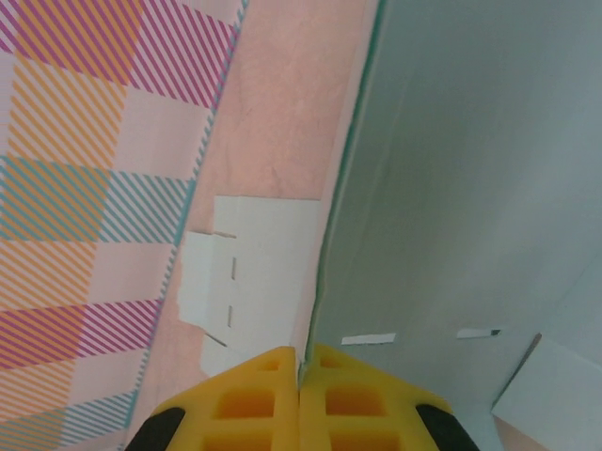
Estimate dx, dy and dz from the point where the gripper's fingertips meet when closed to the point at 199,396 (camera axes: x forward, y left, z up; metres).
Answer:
(-0.026, 0.018, 0.004)

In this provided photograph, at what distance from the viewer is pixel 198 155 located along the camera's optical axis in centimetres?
42.8

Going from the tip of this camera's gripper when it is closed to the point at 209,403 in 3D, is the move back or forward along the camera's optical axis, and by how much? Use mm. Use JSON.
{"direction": "back", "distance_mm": 28}

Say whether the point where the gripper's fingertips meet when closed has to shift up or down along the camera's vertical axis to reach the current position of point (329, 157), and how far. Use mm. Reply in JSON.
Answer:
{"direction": "up", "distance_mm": 83}

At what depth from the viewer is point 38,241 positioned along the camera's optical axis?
37.5 cm

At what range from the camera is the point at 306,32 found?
0.916ft

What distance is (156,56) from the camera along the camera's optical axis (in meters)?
0.353

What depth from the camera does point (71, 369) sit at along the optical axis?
0.474 m

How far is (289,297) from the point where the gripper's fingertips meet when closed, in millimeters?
189

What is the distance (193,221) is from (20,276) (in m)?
0.186

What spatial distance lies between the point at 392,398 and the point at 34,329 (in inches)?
18.97

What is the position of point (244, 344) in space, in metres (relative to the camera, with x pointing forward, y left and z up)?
(0.323, 0.045, -0.103)

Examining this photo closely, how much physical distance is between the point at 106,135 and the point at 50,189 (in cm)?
7.5

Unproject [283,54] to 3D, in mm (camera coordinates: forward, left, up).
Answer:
(298, 10, 139)

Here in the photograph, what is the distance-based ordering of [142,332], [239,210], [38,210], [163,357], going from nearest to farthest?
[239,210] < [38,210] < [163,357] < [142,332]

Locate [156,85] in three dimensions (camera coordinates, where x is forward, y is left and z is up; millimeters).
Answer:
(366, 139, 140)

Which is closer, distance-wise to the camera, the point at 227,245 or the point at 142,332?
the point at 227,245

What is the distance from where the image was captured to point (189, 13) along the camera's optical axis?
1.150 feet

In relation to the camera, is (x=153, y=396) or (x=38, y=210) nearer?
(x=38, y=210)

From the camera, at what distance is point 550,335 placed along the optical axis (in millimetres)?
141

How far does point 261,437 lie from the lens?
0.058 m

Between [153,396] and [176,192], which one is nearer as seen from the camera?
[176,192]

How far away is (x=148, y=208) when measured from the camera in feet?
1.396

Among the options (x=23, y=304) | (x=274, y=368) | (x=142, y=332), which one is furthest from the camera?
(x=142, y=332)

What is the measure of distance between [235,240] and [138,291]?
0.213 metres

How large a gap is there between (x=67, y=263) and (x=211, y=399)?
1.351 ft

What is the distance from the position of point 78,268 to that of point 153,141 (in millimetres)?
168
